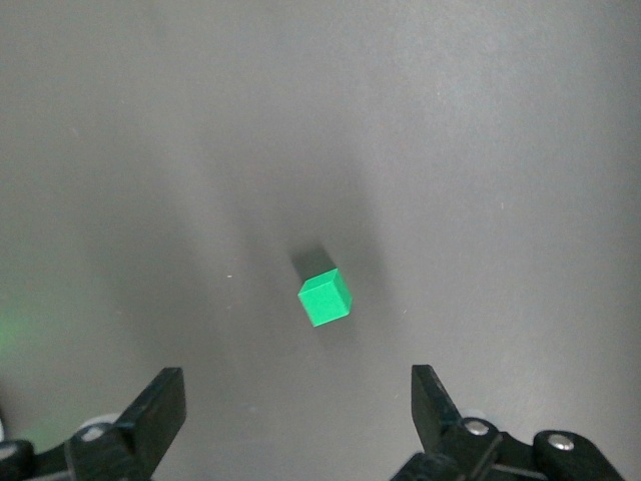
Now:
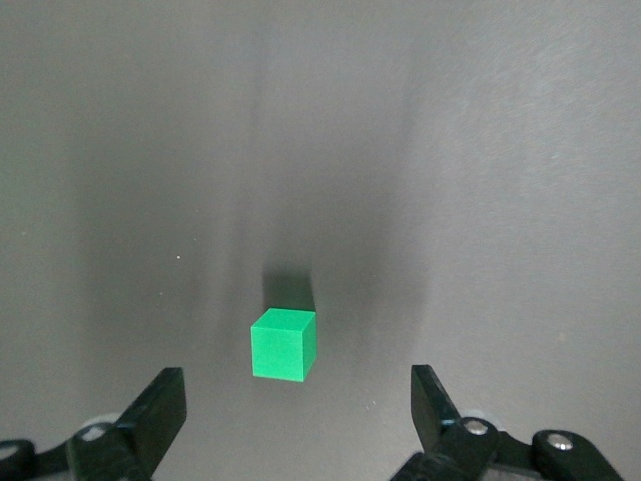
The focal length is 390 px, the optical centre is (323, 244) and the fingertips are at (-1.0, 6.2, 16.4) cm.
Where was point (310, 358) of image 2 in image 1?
[347, 296]
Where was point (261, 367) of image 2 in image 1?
[316, 318]
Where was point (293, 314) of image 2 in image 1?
[323, 276]
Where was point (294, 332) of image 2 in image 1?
[327, 284]
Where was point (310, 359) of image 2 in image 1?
[347, 296]
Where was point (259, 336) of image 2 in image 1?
[305, 298]
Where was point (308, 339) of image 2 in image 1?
[339, 284]
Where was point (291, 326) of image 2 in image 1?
[323, 282]
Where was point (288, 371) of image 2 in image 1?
[336, 312]
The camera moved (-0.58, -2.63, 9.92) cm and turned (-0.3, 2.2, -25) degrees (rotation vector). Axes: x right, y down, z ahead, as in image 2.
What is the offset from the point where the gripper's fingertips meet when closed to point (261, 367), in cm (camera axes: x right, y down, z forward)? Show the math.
Match in image 1: (316, 318)
Lens distortion: small
With the camera's turn undone = (316, 318) rotated by (0.3, -2.2, 25) degrees = (271, 303)
Shift in y = 303 - 367 = -64 px
Pixels from centre = 303 - 244 = 59 px
Depth = (focal length × move down - pixels from centre × move ahead) / shift = (390 × (-2.63) - 59 × 9.92) / (-64) = (-1025.7 - 585.28) / (-64) = -1610.98 / (-64) = 25.2 cm
Right of the camera = (x - centre x) × depth / focal length = (261 - 323) × 25.2 / 390 = -4.0 cm
Down from the camera = (y - centre y) × depth / focal length = (367 - 244) × 25.2 / 390 = 7.9 cm
Offset = (right, down, depth) - fingertips = (-4.0, 7.9, 25.2) - (-1.0, 6.2, 16.4) = (-3.0, 1.7, 8.8) cm
If I closed now, would that point be between the fingertips? no
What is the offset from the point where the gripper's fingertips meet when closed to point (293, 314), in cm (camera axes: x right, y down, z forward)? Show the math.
Match in image 1: (323, 276)
Lens distortion: small
With the camera's turn undone = (323, 276) rotated by (0.3, -2.2, 25) degrees = (295, 268)
Shift in y = 268 - 314 = -46 px
Pixels from centre = 268 - 244 = 24 px
Depth = (focal length × move down - pixels from centre × move ahead) / shift = (390 × (-2.63) - 24 × 9.92) / (-46) = (-1025.7 - 238.08) / (-46) = -1263.78 / (-46) = 27.5 cm
Right of the camera = (x - centre x) × depth / focal length = (293 - 323) × 27.5 / 390 = -2.1 cm
Down from the camera = (y - centre y) × depth / focal length = (314 - 244) × 27.5 / 390 = 4.9 cm
Offset = (right, down, depth) - fingertips = (-2.1, 4.9, 27.5) - (-1.0, 6.2, 16.4) = (-1.1, -1.3, 11.1) cm
If I closed now, would that point be between the fingertips? no
